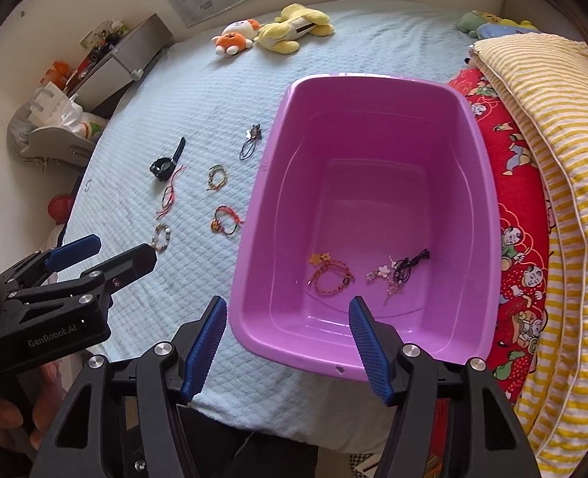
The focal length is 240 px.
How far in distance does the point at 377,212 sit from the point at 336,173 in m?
0.107

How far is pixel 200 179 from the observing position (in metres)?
0.514

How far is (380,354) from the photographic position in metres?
0.076

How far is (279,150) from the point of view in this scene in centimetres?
26.9

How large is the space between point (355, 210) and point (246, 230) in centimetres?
23.0

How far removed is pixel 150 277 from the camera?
476 millimetres

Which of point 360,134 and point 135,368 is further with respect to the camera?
point 360,134

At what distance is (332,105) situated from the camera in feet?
1.055

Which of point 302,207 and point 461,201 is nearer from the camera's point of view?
point 461,201

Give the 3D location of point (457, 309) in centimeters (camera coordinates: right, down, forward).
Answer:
(18.4, 7.7, 21.8)

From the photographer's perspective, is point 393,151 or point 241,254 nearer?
point 241,254

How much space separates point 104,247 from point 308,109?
0.670m

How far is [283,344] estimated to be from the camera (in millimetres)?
209

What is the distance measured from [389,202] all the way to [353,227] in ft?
0.258

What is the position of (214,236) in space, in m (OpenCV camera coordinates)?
(-0.157, -0.005, 0.459)

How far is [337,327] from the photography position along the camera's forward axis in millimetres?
356

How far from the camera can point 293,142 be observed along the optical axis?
301 millimetres

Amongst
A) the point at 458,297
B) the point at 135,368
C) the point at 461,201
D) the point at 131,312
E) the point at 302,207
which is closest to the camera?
the point at 135,368

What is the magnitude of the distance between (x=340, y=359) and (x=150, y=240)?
0.506 m

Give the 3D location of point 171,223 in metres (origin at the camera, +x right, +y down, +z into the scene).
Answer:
(-0.277, -0.036, 0.500)

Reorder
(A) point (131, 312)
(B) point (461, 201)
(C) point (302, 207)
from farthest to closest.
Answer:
(A) point (131, 312) → (C) point (302, 207) → (B) point (461, 201)

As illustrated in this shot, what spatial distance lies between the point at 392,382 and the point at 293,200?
27.9 centimetres

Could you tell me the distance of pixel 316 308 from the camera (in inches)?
14.82
